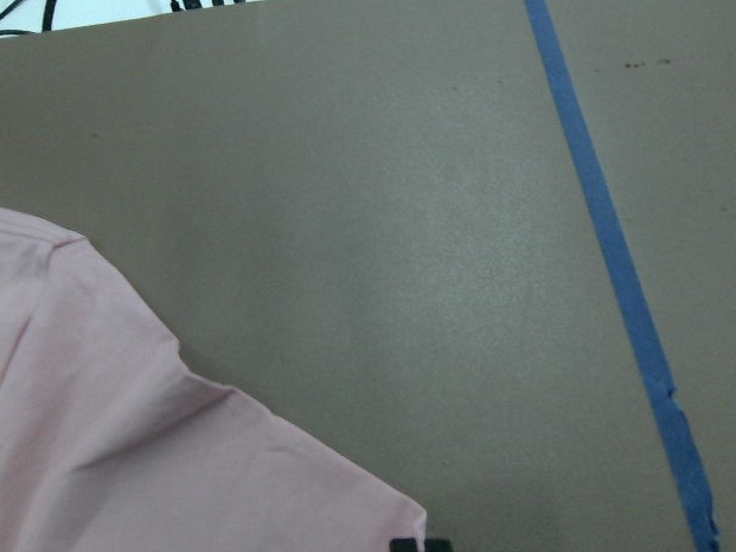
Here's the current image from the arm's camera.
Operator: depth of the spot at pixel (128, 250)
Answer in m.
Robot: 0.228
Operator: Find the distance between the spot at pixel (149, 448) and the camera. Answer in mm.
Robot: 190
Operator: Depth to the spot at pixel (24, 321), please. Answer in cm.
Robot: 21.3
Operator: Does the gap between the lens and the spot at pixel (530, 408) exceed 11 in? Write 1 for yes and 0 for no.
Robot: 0
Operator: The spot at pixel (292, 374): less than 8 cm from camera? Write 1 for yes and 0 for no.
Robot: 0
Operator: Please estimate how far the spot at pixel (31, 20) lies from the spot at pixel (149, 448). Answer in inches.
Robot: 17.5
